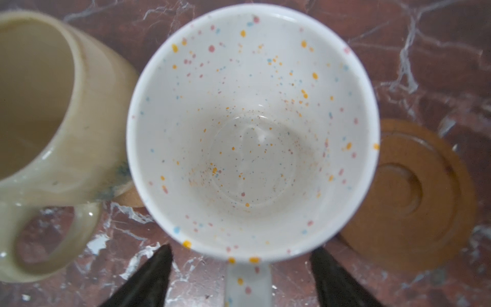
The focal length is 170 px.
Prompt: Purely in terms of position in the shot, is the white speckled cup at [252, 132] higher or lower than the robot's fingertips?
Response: Higher.

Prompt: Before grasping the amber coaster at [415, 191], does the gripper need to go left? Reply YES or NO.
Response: NO.

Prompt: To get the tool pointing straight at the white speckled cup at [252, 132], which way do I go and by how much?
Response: Right: 1.3 centimeters / up: 3.7 centimeters.

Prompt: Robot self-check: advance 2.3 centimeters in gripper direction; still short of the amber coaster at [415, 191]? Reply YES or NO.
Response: YES.

